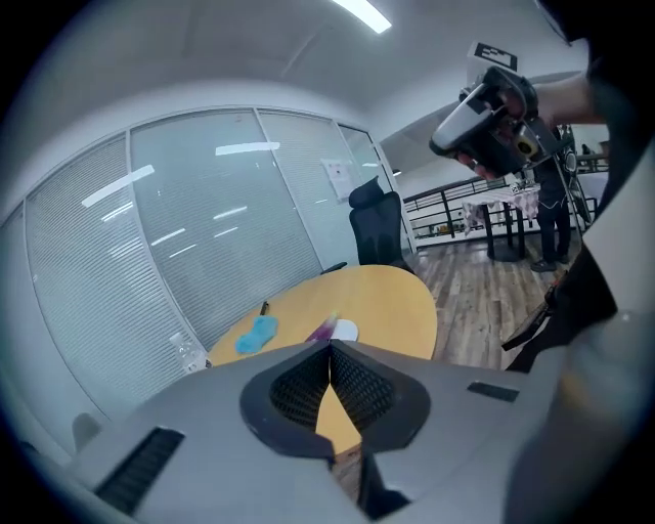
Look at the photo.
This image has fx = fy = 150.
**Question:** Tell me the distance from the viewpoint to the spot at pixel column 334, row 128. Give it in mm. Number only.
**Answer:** 1648

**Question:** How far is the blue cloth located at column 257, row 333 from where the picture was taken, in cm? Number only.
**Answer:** 55.5

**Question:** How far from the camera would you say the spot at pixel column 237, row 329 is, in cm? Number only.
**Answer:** 75.1

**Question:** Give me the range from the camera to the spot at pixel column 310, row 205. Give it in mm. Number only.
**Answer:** 1345

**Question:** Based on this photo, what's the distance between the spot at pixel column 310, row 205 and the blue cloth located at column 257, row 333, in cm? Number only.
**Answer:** 113.6

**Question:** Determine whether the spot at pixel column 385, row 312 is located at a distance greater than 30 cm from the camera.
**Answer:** Yes

